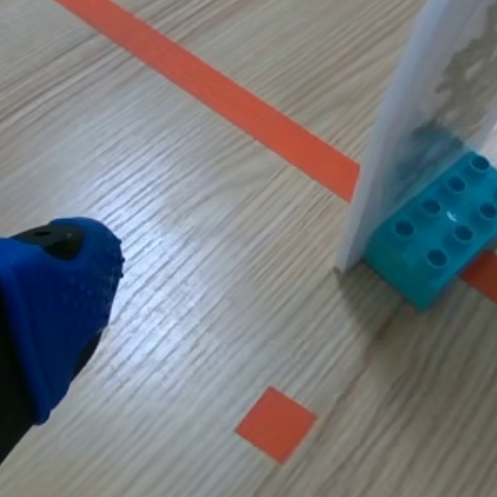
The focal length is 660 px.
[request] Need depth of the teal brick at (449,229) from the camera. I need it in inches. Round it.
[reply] 10 inches.
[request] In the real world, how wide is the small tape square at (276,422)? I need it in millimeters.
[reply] 19 millimeters.
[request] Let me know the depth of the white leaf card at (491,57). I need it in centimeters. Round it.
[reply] 20 centimeters.
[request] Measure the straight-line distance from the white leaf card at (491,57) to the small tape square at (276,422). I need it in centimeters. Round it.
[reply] 14 centimeters.
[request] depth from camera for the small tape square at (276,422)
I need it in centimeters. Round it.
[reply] 22 centimeters.
